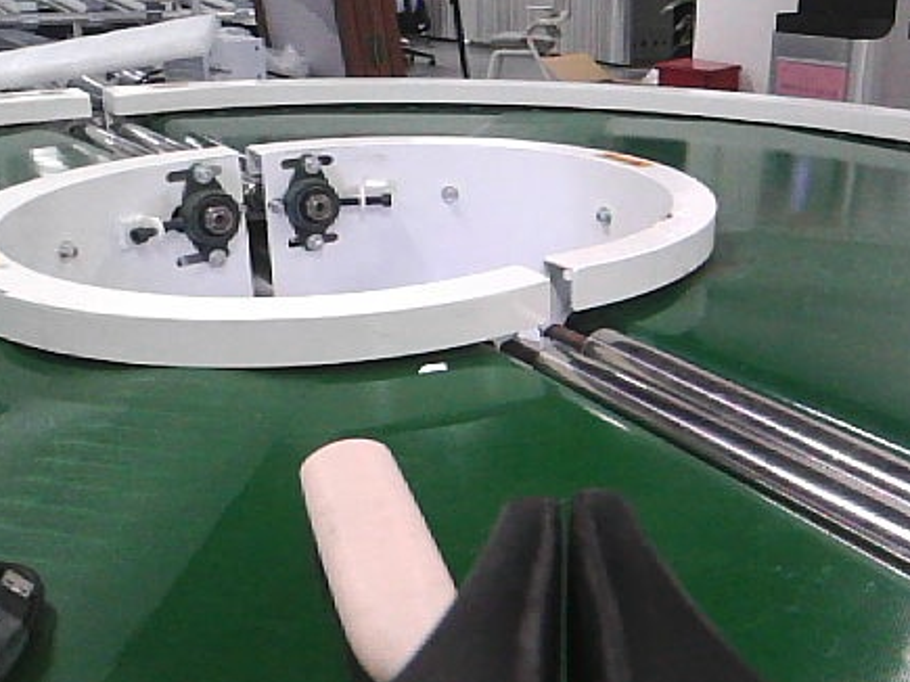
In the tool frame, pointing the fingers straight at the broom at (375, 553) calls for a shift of 2.3 in to the left and 5.4 in down.
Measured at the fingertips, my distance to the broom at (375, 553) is 9.9 in.
